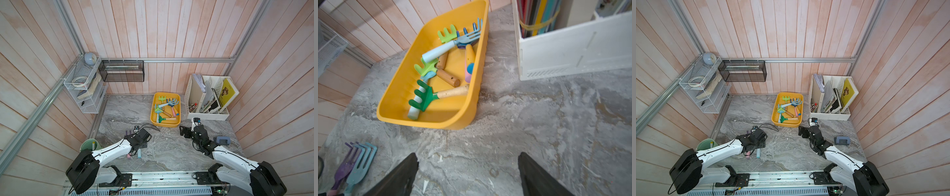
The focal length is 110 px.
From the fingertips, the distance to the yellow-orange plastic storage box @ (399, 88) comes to 0.289 m.
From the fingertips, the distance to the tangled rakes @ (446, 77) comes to 0.223 m.
